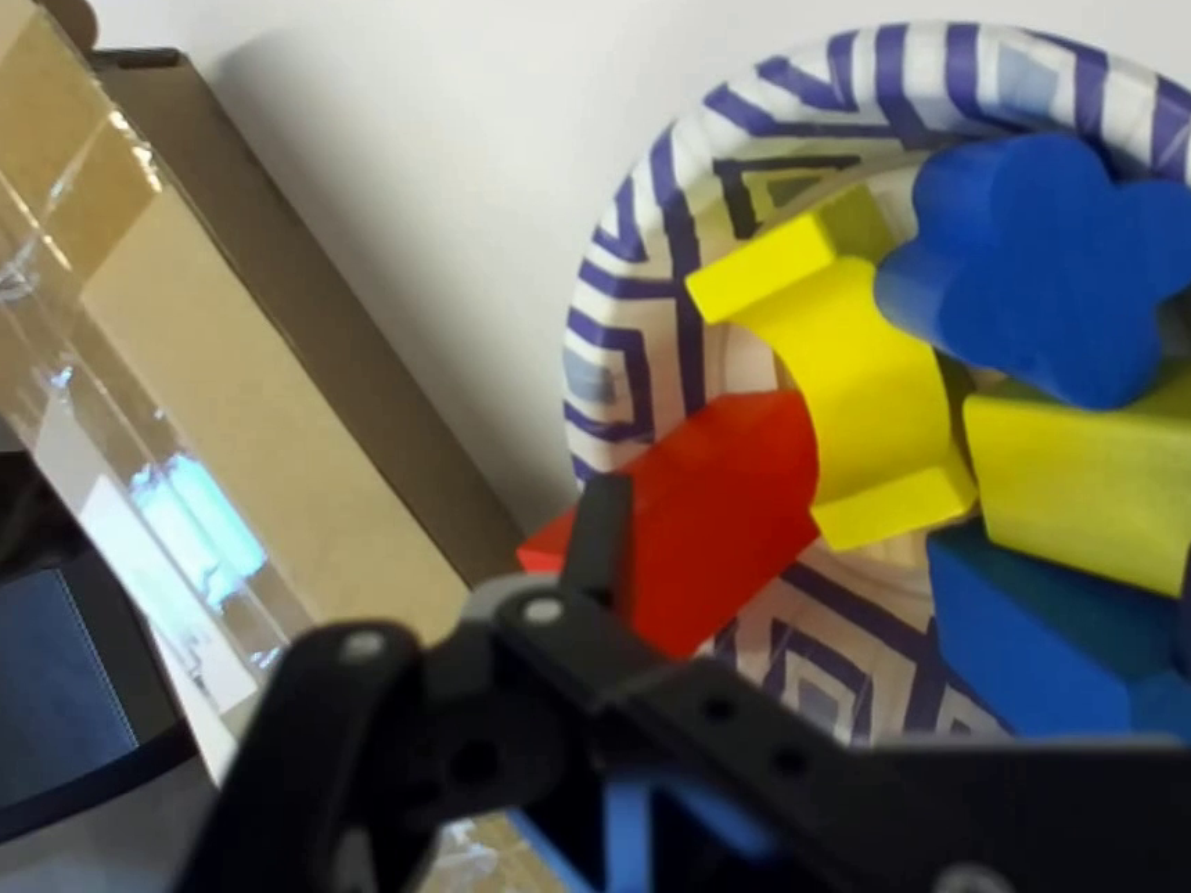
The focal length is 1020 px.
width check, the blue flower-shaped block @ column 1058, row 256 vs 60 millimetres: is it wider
no
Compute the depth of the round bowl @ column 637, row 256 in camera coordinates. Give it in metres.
~0.188 metres
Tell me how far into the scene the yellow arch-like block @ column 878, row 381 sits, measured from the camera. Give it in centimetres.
~18.7 centimetres
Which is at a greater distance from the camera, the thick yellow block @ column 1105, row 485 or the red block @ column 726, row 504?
the red block
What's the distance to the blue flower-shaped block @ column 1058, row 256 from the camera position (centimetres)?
~15.1 centimetres
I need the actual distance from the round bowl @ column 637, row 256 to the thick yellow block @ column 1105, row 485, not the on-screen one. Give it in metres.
~0.090 metres
